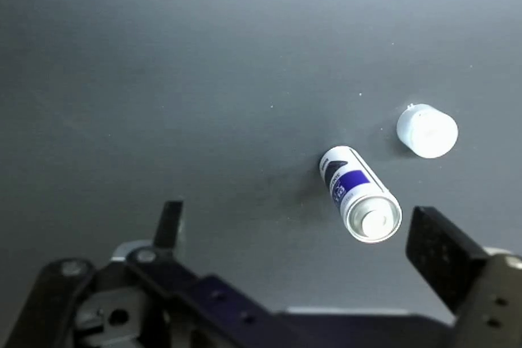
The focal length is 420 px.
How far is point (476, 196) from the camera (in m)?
0.62
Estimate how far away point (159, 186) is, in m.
0.64
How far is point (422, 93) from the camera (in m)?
0.57
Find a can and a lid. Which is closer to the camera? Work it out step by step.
Can: at (357, 193), depth ~ 47.1 cm
Lid: at (428, 130), depth ~ 52.0 cm
Depths: 47.1 < 52.0
Closer: can
